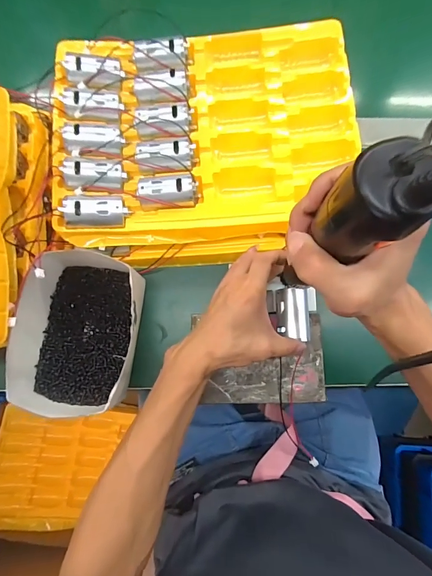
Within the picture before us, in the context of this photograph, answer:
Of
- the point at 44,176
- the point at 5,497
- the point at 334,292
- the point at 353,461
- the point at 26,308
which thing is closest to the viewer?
the point at 334,292

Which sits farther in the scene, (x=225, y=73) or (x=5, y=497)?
(x=5, y=497)

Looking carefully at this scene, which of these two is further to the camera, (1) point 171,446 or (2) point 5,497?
(2) point 5,497

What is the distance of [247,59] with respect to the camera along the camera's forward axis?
40.8cm

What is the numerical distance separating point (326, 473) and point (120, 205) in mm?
440

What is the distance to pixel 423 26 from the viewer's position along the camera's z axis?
774 millimetres

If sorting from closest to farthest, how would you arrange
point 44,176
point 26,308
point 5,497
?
1. point 26,308
2. point 44,176
3. point 5,497

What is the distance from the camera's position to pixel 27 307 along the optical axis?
327 mm

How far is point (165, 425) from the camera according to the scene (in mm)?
298

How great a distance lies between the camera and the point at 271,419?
19.98 inches

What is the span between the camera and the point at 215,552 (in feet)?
1.132

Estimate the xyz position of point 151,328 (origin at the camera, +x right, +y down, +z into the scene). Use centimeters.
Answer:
(-7.5, 4.7, 38.7)

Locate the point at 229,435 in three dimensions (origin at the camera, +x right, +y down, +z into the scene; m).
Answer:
(0.020, 0.222, 0.500)

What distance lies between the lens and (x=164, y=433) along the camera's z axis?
11.71 inches

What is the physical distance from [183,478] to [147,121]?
0.461 meters

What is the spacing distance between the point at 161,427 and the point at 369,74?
3.452 ft

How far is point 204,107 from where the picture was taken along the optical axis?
1.216ft

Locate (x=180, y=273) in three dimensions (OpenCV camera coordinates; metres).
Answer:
(-0.043, -0.018, 0.401)

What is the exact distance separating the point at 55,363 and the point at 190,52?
0.385 metres

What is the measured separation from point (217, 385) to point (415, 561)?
0.728 feet

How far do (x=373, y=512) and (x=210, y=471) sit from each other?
0.717 feet

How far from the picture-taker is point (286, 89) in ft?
1.246

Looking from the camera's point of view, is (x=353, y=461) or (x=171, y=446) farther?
(x=353, y=461)
